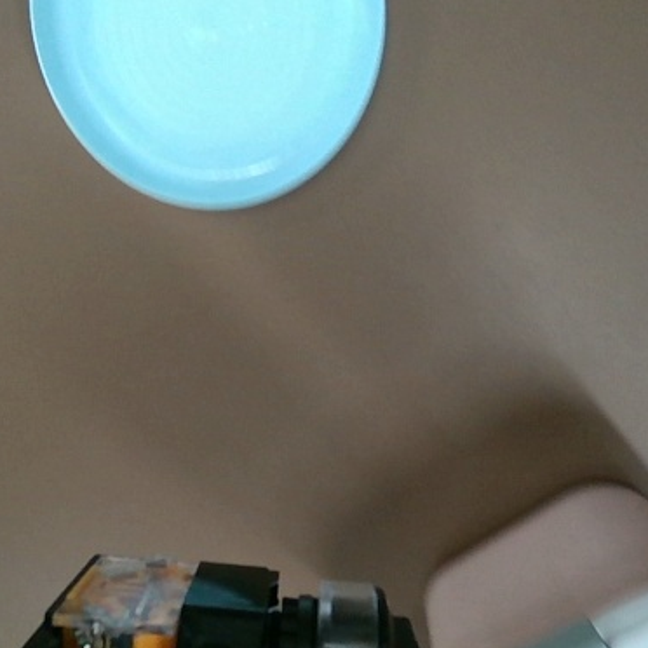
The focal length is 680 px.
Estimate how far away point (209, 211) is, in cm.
41.1
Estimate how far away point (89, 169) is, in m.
0.400
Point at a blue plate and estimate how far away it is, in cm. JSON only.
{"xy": [213, 94], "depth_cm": 37.2}
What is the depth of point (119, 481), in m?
0.513
